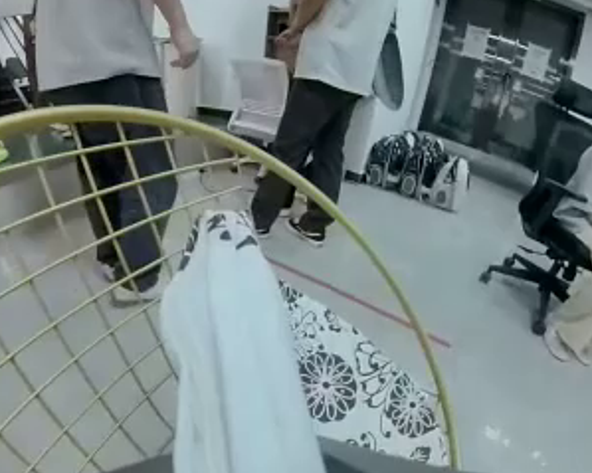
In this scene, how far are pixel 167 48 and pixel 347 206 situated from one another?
6.702 ft

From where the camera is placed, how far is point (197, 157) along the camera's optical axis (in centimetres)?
210.9

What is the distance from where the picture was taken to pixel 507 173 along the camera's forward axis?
391.0 cm

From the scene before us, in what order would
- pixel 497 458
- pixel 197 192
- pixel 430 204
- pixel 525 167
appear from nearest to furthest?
1. pixel 497 458
2. pixel 197 192
3. pixel 430 204
4. pixel 525 167

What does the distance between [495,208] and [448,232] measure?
1.160m

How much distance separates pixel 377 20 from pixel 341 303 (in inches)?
42.65

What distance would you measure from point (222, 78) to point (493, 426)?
303.8 cm

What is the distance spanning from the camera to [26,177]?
1173mm

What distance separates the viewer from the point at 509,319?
3.986ft

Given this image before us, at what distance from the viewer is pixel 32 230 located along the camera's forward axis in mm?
1228

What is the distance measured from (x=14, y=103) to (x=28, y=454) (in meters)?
3.419

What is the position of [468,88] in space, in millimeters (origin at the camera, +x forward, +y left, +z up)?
(3861, -2437, 2145)

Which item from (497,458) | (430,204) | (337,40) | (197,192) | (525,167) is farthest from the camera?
(525,167)

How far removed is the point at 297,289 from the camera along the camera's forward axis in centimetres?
116.2

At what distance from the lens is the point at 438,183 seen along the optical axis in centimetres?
221.7

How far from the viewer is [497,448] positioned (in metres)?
0.673

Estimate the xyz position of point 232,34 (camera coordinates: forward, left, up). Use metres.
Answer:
(2.361, 0.506, 1.769)

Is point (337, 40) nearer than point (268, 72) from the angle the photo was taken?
Yes

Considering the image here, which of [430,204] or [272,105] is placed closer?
[272,105]

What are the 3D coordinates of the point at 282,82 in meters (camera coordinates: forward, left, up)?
(1.805, 0.073, 0.969)

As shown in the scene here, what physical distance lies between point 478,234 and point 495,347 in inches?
44.78

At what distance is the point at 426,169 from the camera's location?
2.253 meters
